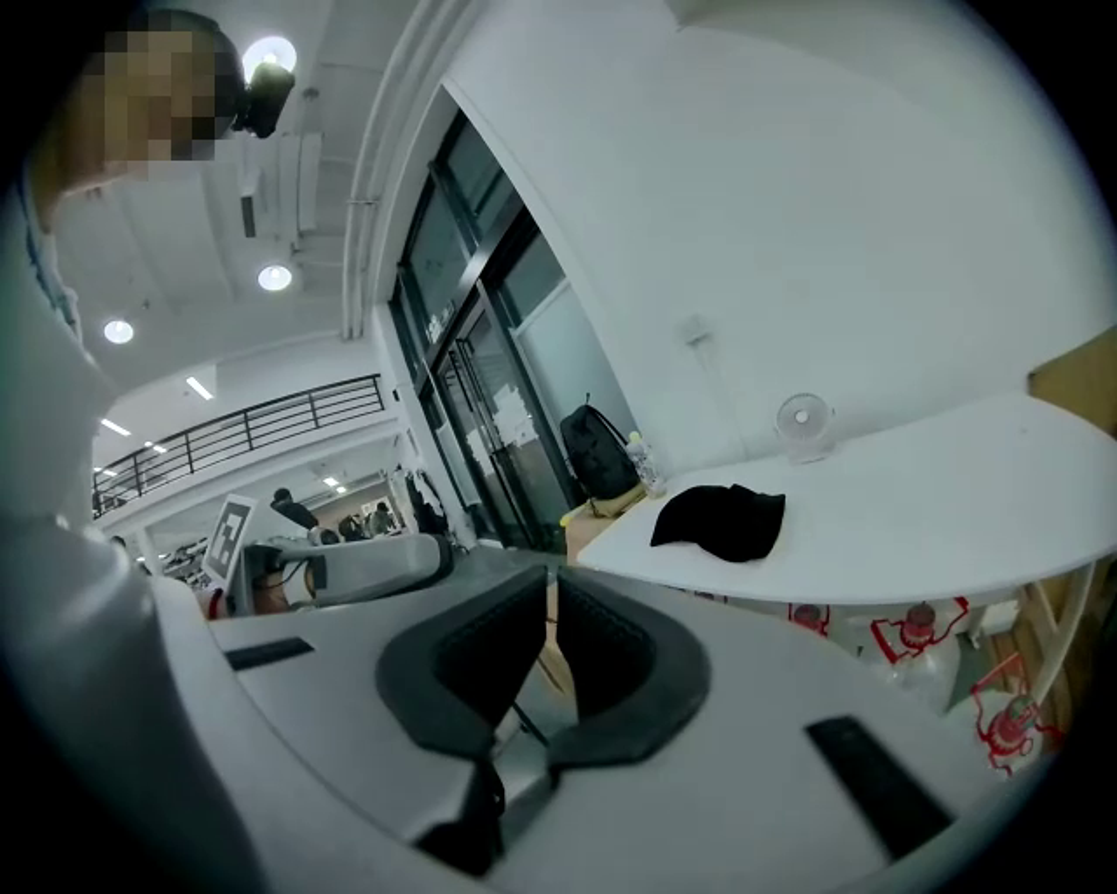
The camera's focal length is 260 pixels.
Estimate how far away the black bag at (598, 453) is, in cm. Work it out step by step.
True size: about 40.8 cm
Opposite edges: (580, 407), (615, 497)
Size in pixels = sqrt((615 - 580)^2 + (497 - 407)^2) = 97 px
Depth = focal length * true size / size in pixels = 260 * 40.8 / 97 = 109.4 cm
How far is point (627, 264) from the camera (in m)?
0.93
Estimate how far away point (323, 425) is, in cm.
370.0
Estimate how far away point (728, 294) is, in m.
0.72
